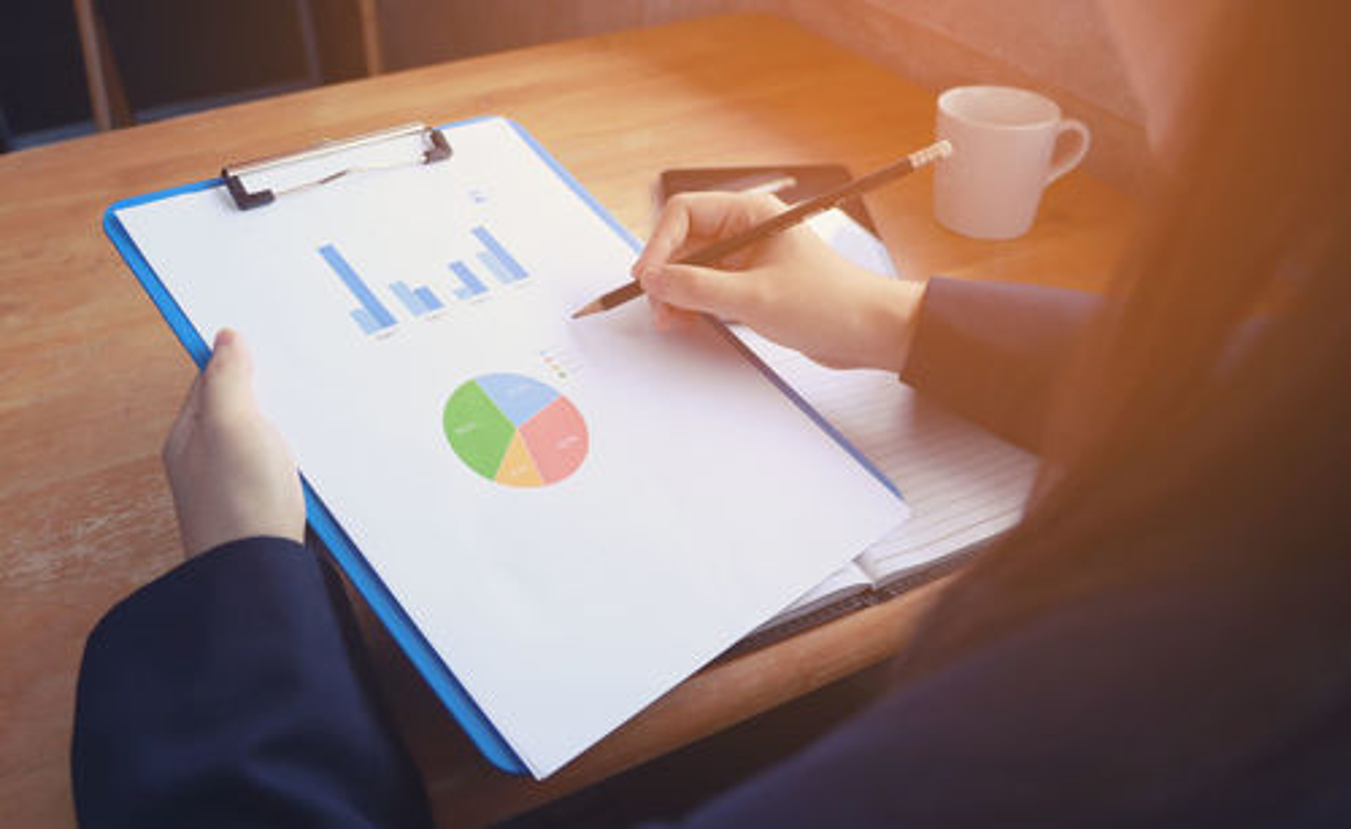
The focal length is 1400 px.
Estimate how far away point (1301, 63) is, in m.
0.385
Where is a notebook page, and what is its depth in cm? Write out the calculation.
Pixel: (914, 460)
Endpoints: (736, 328), (998, 533)
Apparent size = sqrt((998 - 736)^2 + (533 - 328)^2) = 333 px
Real size ≈ 15.7 cm
Depth = focal length * real size / apparent size = 1400 * 15.7 / 333 = 66.0 cm
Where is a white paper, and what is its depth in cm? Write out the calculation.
Pixel: (476, 541)
Endpoints: (212, 190), (757, 622)
Apparent size = sqrt((757 - 212)^2 + (622 - 190)^2) = 695 px
Real size ≈ 30.7 cm
Depth = focal length * real size / apparent size = 1400 * 30.7 / 695 = 61.8 cm
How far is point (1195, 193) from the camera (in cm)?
40.4
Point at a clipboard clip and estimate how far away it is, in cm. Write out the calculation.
Pixel: (330, 149)
Endpoints: (225, 187), (444, 136)
Apparent size = sqrt((444 - 225)^2 + (187 - 136)^2) = 225 px
Real size ≈ 12.5 cm
Depth = focal length * real size / apparent size = 1400 * 12.5 / 225 = 77.8 cm
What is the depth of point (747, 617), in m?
0.570
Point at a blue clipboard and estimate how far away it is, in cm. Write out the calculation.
Pixel: (330, 522)
Endpoints: (114, 203), (525, 765)
Apparent size = sqrt((525 - 114)^2 + (765 - 203)^2) = 696 px
Real size ≈ 27.1 cm
Depth = focal length * real size / apparent size = 1400 * 27.1 / 696 = 54.5 cm
